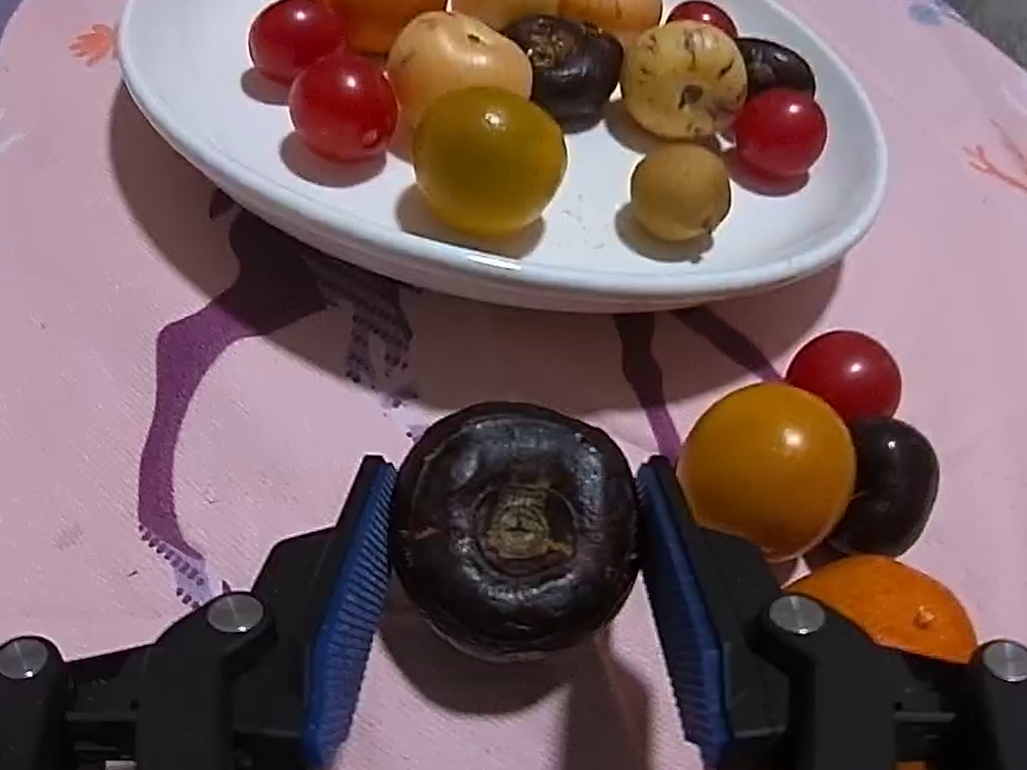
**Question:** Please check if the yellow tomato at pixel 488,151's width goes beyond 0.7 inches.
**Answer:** Yes

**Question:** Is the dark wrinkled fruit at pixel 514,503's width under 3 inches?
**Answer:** Yes

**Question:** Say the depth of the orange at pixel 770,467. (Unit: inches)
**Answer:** Approximately 5 inches

